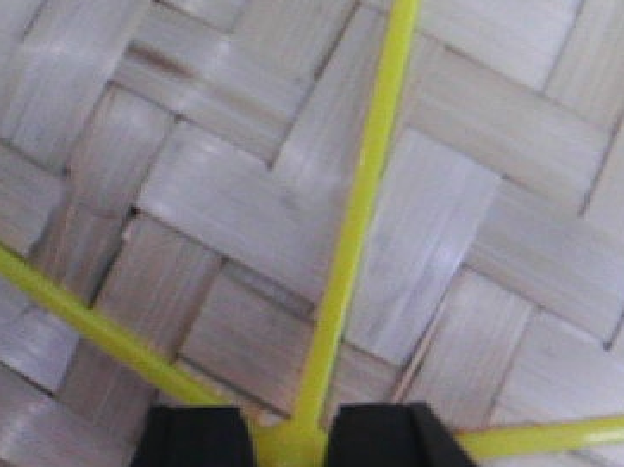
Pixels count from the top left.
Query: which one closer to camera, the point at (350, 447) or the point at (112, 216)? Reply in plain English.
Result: For the point at (350, 447) versus the point at (112, 216), closer to the camera is the point at (350, 447).
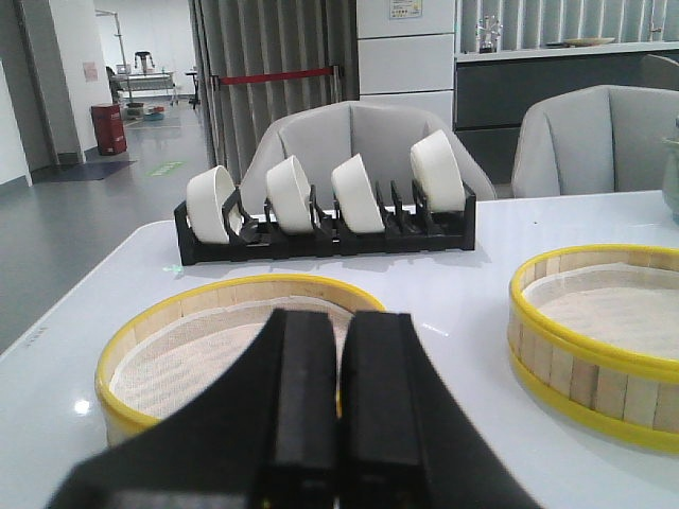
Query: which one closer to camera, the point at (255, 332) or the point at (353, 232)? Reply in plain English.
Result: For the point at (255, 332) versus the point at (353, 232), closer to the camera is the point at (255, 332).
